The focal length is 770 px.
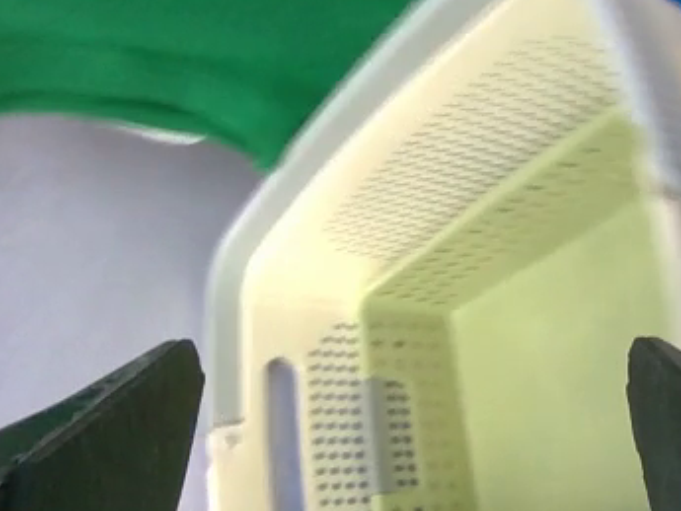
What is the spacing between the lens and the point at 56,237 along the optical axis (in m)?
0.50

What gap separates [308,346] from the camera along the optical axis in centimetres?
55.4

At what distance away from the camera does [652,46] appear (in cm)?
23.5

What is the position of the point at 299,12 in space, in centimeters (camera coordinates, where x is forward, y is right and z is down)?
(42.8, -2.2, -13.4)

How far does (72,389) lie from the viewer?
1.561ft

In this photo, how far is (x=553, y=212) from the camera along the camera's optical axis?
1.536 feet

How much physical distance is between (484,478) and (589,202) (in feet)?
0.72

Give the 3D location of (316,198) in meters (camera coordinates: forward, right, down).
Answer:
(0.478, -0.014, -0.035)

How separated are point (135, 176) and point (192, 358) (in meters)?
0.42

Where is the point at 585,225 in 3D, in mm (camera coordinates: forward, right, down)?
(491, 160, -19)

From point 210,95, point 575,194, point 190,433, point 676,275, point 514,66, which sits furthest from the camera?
point 575,194

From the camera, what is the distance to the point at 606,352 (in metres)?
0.48

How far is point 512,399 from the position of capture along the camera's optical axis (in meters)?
0.54

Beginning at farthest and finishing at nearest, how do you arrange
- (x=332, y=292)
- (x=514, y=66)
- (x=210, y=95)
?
1. (x=332, y=292)
2. (x=210, y=95)
3. (x=514, y=66)

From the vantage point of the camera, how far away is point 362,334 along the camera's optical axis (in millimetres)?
569

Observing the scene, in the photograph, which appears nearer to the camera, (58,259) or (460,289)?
(58,259)

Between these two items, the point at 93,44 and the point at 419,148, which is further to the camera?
the point at 419,148

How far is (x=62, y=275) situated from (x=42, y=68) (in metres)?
0.16

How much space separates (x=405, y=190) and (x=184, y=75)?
0.15 m

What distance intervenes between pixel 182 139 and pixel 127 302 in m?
0.13

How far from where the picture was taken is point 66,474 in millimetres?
96

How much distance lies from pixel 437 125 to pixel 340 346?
8.32 inches
